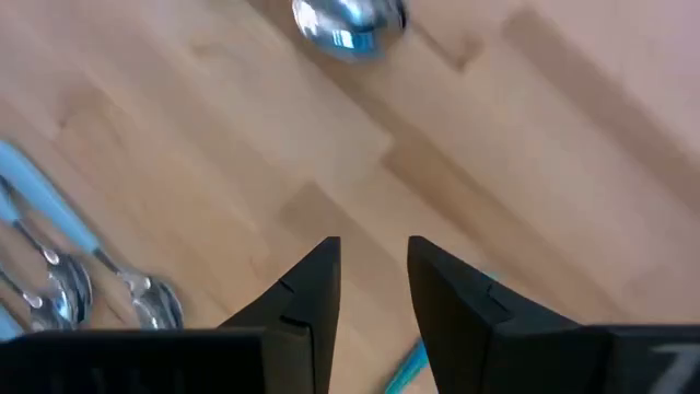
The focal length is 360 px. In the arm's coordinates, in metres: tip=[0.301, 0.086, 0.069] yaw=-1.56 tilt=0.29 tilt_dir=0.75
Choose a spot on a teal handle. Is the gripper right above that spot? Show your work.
Teal handle: at (20, 173)
Spot straight below the gripper: (399, 211)
Gap right in the picture ~ -0.216 m
Gap up in the picture ~ 0.017 m
Picture right, in the arm's axes = (cos(yaw), sin(yaw)) = (cos(-1.56), sin(-1.56)) = (0.011, -1.000)
Picture up, in the arm's axes = (-sin(yaw), cos(yaw)) = (1.000, 0.011)
Move = gap right * picture right + gap up * picture up = -0.216 * (0.011, -1.000) + 0.017 * (1.000, 0.011) = (0.015, 0.216) m
Goal = tip + move = (0.301, 0.086) + (0.015, 0.216) = (0.316, 0.302) m
Distance to move = sqrt(0.015**2 + 0.216**2) = 0.217 m
Lined up (within 0.02 m)? 0.217 >= 0.02, so no
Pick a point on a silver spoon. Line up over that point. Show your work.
Silver spoon: at (47, 310)
Spot straight below the gripper: (399, 211)
Gap right in the picture ~ -0.208 m
Gap up in the picture ~ -0.066 m
Picture right, in the arm's axes = (cos(yaw), sin(yaw)) = (cos(-1.56), sin(-1.56)) = (0.011, -1.000)
Picture up, in the arm's axes = (-sin(yaw), cos(yaw)) = (1.000, 0.011)
Move = gap right * picture right + gap up * picture up = -0.208 * (0.011, -1.000) + (-0.066) * (1.000, 0.011) = (-0.068, 0.207) m
Goal = tip + move = (0.301, 0.086) + (-0.068, 0.207) = (0.233, 0.293) m
Distance to move = sqrt((-0.068)**2 + 0.207**2) = 0.218 m
Lined up before moving (within 0.02 m)? 0.218 >= 0.02, so no
